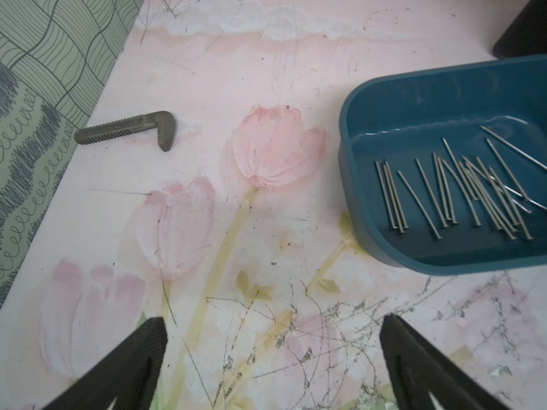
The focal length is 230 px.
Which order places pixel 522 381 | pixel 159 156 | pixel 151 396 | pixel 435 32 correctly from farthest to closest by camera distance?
pixel 435 32, pixel 159 156, pixel 522 381, pixel 151 396

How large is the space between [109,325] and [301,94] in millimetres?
310

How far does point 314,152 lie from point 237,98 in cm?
12.2

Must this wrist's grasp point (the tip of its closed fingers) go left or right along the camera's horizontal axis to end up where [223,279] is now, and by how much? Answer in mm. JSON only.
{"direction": "left", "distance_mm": 48}

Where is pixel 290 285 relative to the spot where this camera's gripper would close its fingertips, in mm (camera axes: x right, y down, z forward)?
(16, 22, 122)

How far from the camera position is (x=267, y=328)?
0.208m

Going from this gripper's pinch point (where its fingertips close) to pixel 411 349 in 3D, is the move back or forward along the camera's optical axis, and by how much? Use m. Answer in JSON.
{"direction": "back", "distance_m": 0.017}

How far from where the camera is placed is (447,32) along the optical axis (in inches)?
12.26

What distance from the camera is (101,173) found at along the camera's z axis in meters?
0.267

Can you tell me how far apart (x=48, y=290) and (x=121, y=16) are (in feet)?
1.360

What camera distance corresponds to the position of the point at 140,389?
83 millimetres

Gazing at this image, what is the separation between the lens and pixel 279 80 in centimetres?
29.8

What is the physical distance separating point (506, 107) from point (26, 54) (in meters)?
0.538

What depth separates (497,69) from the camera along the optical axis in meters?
0.206

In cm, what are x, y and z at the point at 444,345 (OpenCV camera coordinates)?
(14.4, 11.1, 19.7)

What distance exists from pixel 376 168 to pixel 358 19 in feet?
0.759

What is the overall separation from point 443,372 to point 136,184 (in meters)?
0.289

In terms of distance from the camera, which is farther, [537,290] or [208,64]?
[208,64]

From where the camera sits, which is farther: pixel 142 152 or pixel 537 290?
pixel 142 152

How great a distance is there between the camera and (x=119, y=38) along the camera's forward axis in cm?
38.6

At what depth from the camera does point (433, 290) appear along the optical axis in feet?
0.690

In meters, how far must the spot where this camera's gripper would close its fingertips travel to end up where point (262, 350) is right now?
0.127

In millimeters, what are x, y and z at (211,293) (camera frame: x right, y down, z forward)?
(-58, 78, 220)

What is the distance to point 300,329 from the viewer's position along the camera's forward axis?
0.206m

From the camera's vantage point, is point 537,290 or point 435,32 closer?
point 537,290

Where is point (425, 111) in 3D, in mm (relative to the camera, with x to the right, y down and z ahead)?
(160, -93, 241)

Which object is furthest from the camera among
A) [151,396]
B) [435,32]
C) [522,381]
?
[435,32]
